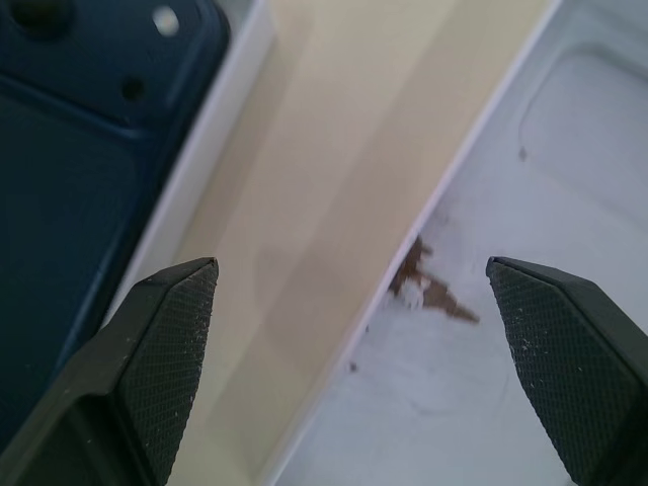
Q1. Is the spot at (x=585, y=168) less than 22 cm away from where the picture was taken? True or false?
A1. True

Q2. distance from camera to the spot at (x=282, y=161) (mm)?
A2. 131 mm

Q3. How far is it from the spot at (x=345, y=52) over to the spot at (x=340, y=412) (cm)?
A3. 11.7 cm

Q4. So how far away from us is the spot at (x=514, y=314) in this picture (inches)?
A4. 3.5 in

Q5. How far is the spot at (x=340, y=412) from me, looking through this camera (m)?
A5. 0.121 m

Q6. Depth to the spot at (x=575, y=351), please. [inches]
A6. 2.7 in

